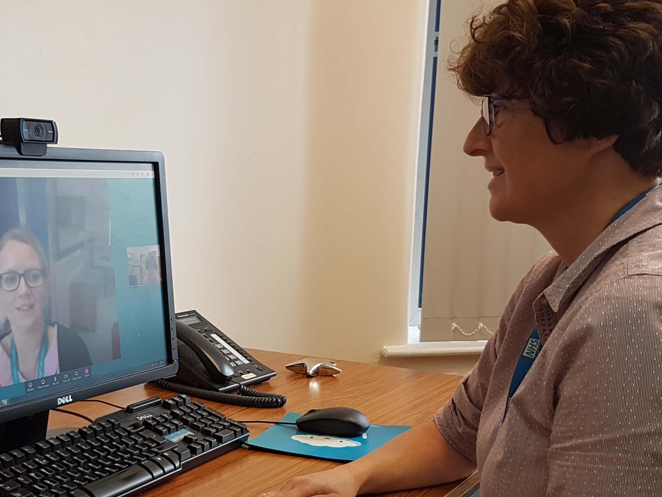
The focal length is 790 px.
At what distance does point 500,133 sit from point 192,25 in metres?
1.16

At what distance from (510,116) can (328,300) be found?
157 centimetres

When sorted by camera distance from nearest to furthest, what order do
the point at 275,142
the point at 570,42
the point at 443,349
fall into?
1. the point at 570,42
2. the point at 275,142
3. the point at 443,349

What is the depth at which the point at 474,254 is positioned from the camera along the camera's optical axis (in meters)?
2.86

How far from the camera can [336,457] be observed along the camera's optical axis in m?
1.19

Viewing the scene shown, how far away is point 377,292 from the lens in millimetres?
2650

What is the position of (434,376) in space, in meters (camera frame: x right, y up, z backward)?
(0.23, -0.28, -1.74)

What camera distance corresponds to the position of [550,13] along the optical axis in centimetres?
98

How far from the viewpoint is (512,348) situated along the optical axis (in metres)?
1.12

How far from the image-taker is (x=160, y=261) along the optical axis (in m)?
1.31

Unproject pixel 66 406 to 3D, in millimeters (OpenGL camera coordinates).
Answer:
(-479, -286, -1416)

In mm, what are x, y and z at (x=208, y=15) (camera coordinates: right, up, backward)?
(-312, 595, -2023)

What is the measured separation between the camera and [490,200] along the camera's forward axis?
110cm

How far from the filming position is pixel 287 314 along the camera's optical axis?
2.42 meters

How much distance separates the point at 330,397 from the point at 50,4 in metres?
0.97

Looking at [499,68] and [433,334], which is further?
[433,334]

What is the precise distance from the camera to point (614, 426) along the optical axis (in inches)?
30.4

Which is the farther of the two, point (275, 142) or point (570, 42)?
point (275, 142)

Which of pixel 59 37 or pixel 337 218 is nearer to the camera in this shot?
pixel 59 37

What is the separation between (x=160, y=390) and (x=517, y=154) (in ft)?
2.89

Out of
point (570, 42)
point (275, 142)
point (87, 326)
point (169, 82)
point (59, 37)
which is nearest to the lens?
point (570, 42)

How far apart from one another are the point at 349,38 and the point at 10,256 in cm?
166

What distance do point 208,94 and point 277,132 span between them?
1.06 feet
